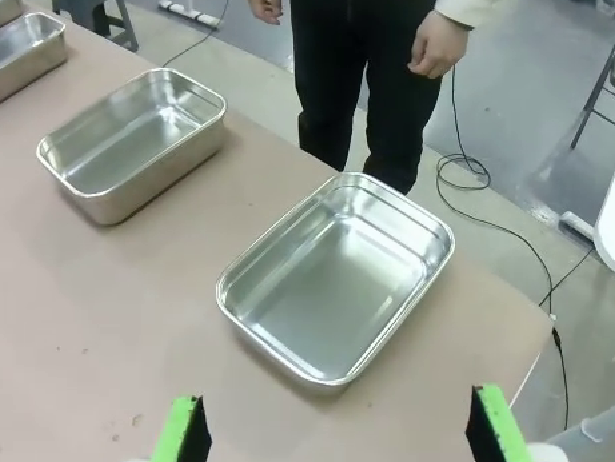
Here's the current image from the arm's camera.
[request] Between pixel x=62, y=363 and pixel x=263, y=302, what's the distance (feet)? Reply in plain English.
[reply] In the real scene, pixel x=62, y=363 and pixel x=263, y=302 are separated by 0.6 ft, point to point.
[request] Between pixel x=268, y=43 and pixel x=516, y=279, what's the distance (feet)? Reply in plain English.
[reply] In the real scene, pixel x=268, y=43 and pixel x=516, y=279 are separated by 5.4 ft, point to point.
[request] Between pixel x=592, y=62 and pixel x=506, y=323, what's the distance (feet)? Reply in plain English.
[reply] In the real scene, pixel x=592, y=62 and pixel x=506, y=323 are separated by 9.9 ft, point to point.
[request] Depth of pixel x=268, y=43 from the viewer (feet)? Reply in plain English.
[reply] The estimated depth of pixel x=268, y=43 from the camera is 7.6 ft.
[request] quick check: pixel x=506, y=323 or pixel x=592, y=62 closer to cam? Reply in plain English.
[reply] Weighing pixel x=506, y=323 against pixel x=592, y=62 for camera distance, the nearer is pixel x=506, y=323.
